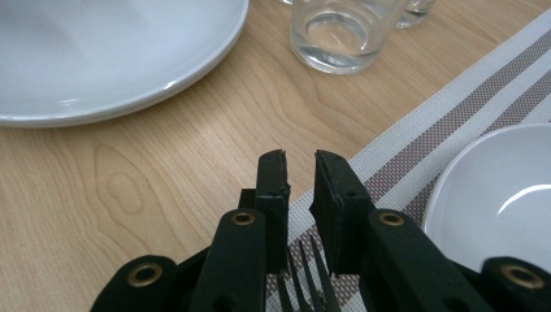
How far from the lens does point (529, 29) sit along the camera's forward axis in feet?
0.77

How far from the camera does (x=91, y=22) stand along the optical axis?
180mm

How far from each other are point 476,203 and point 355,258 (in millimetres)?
103

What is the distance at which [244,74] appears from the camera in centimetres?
18.0

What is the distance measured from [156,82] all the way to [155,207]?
0.204 feet

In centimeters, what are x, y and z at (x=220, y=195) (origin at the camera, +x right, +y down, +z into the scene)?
(-2.7, 2.0, 13.9)

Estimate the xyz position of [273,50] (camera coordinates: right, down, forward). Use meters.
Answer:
(-0.001, -0.072, 0.194)

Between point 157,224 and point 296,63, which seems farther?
point 296,63

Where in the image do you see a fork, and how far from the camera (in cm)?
(306, 276), 11.2 cm

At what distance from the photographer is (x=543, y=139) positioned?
0.506 feet

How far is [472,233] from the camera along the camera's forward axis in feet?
0.44

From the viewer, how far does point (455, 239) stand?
0.426ft

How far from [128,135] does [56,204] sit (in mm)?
46

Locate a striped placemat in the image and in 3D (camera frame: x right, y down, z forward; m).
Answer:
[417, 148], at (0.083, -0.004, 0.163)

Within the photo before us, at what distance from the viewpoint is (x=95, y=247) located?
12.3 centimetres

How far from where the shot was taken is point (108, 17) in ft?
0.60

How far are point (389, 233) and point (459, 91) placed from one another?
0.566 ft

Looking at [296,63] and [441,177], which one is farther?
[296,63]

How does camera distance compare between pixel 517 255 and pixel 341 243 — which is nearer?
pixel 341 243
